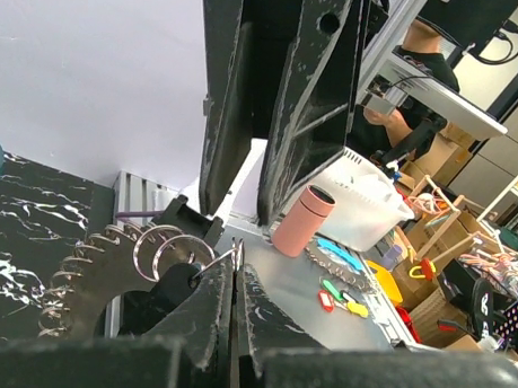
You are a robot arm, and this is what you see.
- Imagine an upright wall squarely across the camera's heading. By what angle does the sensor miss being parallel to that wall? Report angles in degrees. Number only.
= 22
